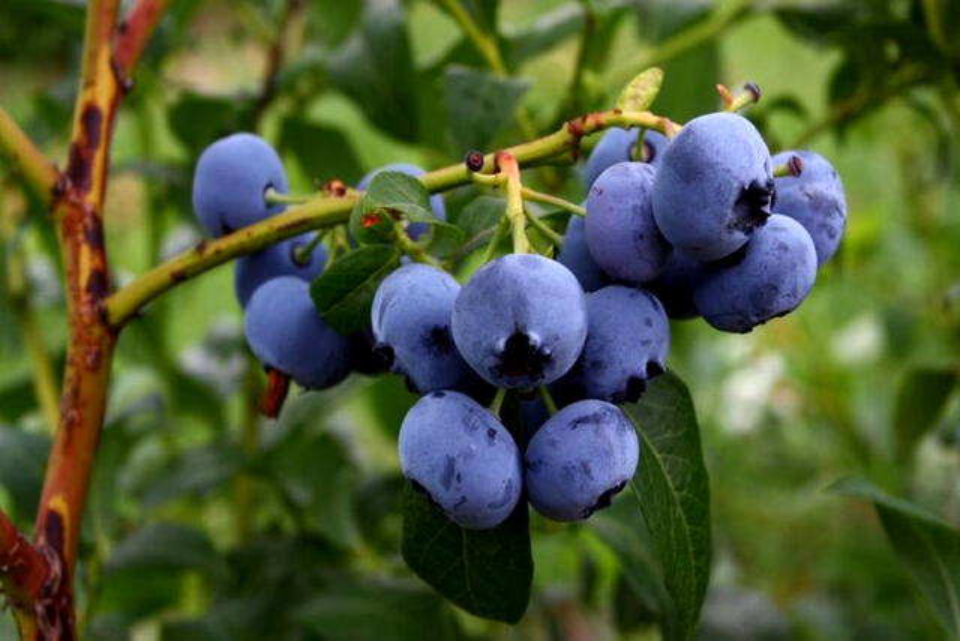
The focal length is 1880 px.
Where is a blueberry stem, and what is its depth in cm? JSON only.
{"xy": [515, 201], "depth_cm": 20.9}
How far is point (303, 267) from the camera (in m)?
0.247
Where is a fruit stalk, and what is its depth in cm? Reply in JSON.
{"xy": [342, 209], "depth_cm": 22.3}
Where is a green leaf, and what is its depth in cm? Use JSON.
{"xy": [470, 559], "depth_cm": 22.6}
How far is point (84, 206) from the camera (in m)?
0.245
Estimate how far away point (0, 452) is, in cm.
29.4
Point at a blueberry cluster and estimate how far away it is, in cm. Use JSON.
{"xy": [545, 306], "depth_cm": 19.9}
